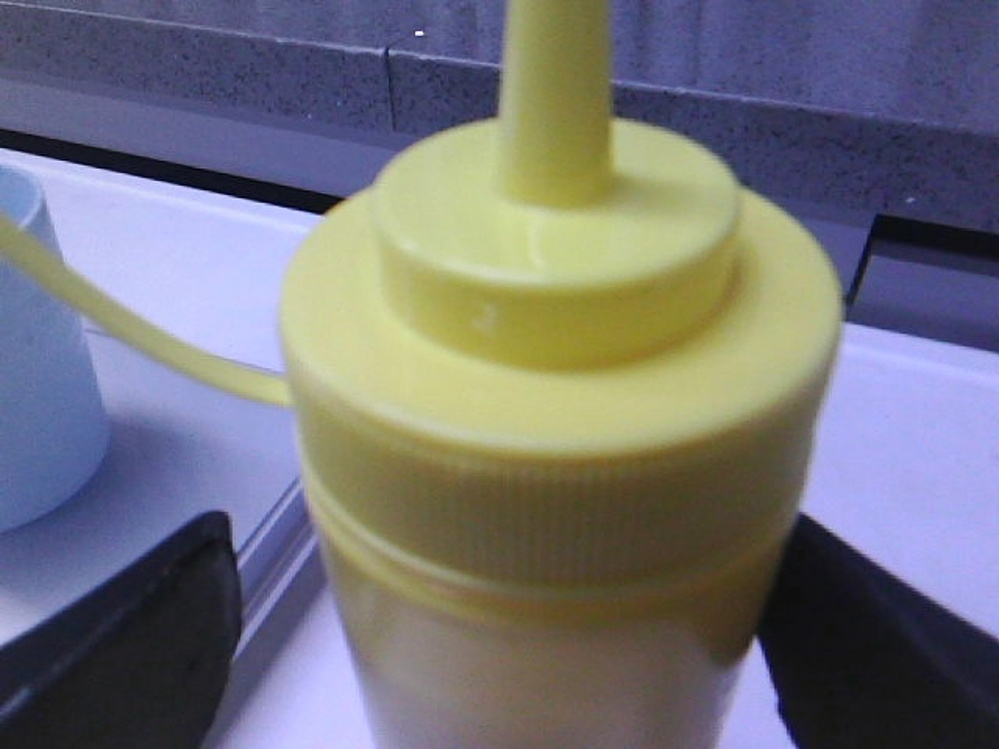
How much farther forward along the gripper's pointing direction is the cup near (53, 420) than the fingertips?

8.6 centimeters

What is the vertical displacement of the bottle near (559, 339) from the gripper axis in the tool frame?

4.9 centimeters up

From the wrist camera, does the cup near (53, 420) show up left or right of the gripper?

left

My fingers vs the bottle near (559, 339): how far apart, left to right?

0.3 centimeters to the right

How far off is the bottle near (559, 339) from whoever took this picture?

6.7 centimeters

